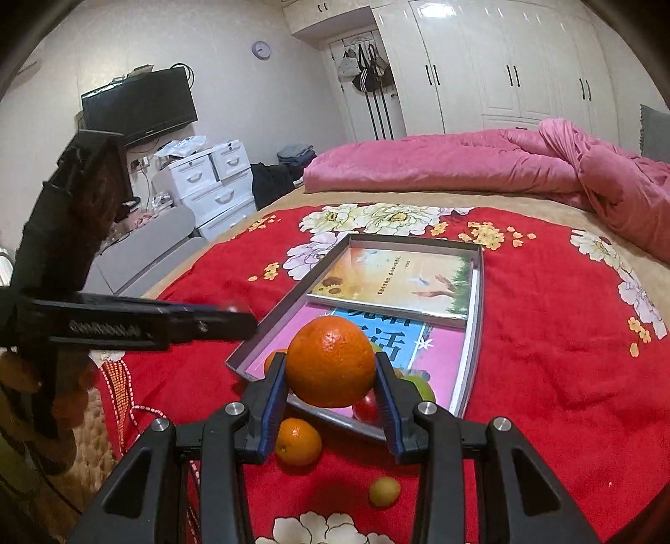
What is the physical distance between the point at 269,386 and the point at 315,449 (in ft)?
0.393

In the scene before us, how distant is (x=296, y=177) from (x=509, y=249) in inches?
69.46

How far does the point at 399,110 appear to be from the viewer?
8.303ft

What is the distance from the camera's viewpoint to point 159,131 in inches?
42.89

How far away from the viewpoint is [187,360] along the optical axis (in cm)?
30.0

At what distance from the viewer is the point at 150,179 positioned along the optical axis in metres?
1.181

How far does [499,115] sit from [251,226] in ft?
8.218

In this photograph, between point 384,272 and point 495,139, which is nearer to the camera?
point 384,272

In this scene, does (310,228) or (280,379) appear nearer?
(280,379)

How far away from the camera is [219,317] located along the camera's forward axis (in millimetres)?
137

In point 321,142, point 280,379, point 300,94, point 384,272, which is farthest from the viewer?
point 321,142

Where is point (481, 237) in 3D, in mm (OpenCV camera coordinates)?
(251, -93, 375)

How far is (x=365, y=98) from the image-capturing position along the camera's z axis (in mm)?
2607

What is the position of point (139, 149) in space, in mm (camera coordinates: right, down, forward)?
(-1195, -892, 1069)

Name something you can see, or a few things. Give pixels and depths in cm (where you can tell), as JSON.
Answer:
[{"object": "small yellow fruit", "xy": [384, 491], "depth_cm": 13.7}, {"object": "television", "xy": [140, 105]}]

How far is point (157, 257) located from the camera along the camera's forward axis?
1.074 metres

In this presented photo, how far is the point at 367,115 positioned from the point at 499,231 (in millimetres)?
3266

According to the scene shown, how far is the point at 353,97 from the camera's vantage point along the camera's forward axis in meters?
2.655
